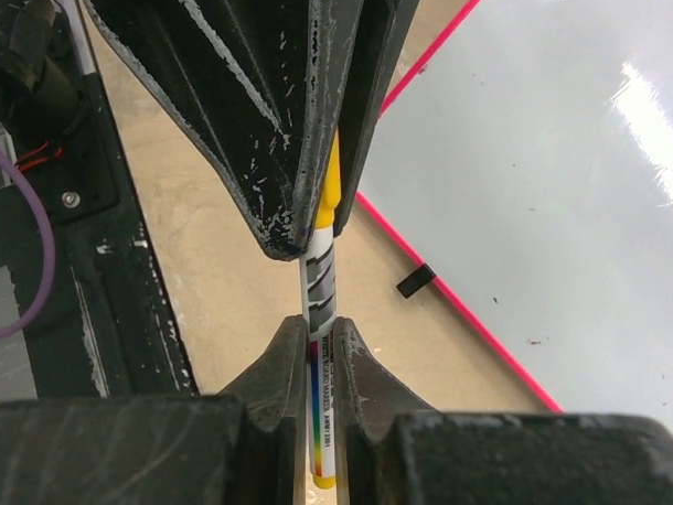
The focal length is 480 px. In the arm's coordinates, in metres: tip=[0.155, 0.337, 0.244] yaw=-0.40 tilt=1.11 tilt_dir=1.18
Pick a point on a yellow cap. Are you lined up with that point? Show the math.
Yellow cap: pixel (331, 195)
Spot straight below the gripper: (325, 368)
Gap right in the picture ≈ 0.002 m
Gap up in the picture ≈ 0.031 m
Picture right, in the arm's axes = (cos(yaw), sin(yaw)) = (cos(-0.40), sin(-0.40)) = (0.921, -0.389)
Picture up, in the arm's axes = (-sin(yaw), cos(yaw)) = (0.389, 0.921)
Move = gap right × picture right + gap up × picture up = 0.002 × (0.921, -0.389) + 0.031 × (0.389, 0.921) = (0.014, 0.028) m
Target = tip + move = (0.155, 0.337) + (0.014, 0.028) = (0.169, 0.365) m
Length of the move = √(0.014² + 0.028²) = 0.031 m
Lined up (within 0.02 m)? 0.031 ≥ 0.02, so no
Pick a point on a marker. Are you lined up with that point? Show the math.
Marker: pixel (318, 270)
Spot straight below the gripper: (325, 368)
Gap right in the picture ≈ -0.002 m
Gap up in the picture ≈ 0.014 m
Picture right, in the arm's axes = (cos(yaw), sin(yaw)) = (cos(-0.40), sin(-0.40)) = (0.921, -0.389)
Picture up, in the arm's axes = (-sin(yaw), cos(yaw)) = (0.389, 0.921)
Move = gap right × picture right + gap up × picture up = -0.002 × (0.921, -0.389) + 0.014 × (0.389, 0.921) = (0.004, 0.014) m
Target = tip + move = (0.155, 0.337) + (0.004, 0.014) = (0.159, 0.351) m
Length of the move = √(0.004² + 0.014²) = 0.015 m
Lined up (within 0.02 m)? 0.015 < 0.02, so yes
